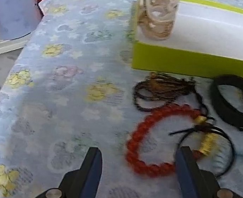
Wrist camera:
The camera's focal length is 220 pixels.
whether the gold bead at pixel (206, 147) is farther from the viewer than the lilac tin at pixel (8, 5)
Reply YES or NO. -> NO
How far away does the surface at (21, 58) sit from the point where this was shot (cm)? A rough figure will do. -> 23 centimeters
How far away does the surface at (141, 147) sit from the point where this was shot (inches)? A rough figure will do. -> 7 inches
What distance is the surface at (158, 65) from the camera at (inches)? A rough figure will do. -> 9 inches
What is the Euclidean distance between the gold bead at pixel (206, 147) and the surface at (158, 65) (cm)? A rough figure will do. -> 10 centimeters
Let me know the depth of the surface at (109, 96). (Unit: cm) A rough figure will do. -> 20 centimeters
